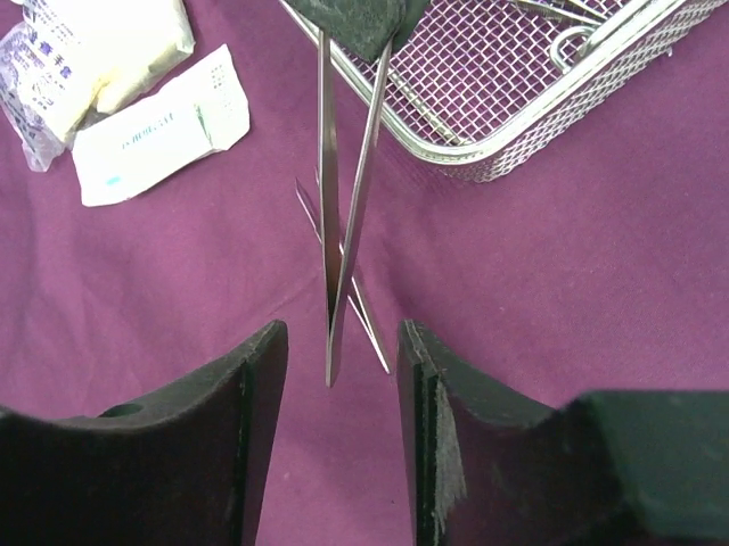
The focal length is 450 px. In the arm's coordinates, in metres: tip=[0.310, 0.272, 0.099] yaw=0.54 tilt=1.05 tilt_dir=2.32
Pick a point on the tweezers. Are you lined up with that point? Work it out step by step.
Tweezers: pixel (358, 302)
Where the gripper would land, going straight down: (397, 330)
Error right in the image: about -0.019 m
Error up in the image: about 0.015 m
Image right, in the arm's axes = (cos(yaw), sin(yaw)) = (cos(0.54), sin(0.54)) = (0.858, 0.514)
Image up, in the arm's axes = (-sin(yaw), cos(yaw)) = (-0.514, 0.858)
Move = error right * image right + error up * image up = -0.019 * (0.858, 0.514) + 0.015 * (-0.514, 0.858) = (-0.024, 0.003) m
New position = tip + move = (0.310, 0.272) + (-0.024, 0.003) = (0.286, 0.275) m
Length of the move = sqrt((-0.024)^2 + 0.003^2) = 0.024 m
Lined up (within 0.02 m)? 0.024 >= 0.02, so no
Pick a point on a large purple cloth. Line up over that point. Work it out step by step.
Large purple cloth: pixel (573, 275)
Where the gripper would land, going straight down: (397, 330)
Error right in the image: about 0.083 m
Error up in the image: about 0.024 m
Image right, in the arm's axes = (cos(yaw), sin(yaw)) = (cos(0.54), sin(0.54)) = (0.858, 0.514)
Image up, in the arm's axes = (-sin(yaw), cos(yaw)) = (-0.514, 0.858)
Move = error right * image right + error up * image up = 0.083 * (0.858, 0.514) + 0.024 * (-0.514, 0.858) = (0.059, 0.063) m
New position = tip + move = (0.310, 0.272) + (0.059, 0.063) = (0.369, 0.335) m
Length of the move = sqrt(0.059^2 + 0.063^2) = 0.086 m
Lined up before moving (within 0.02 m)? 0.086 >= 0.02, so no
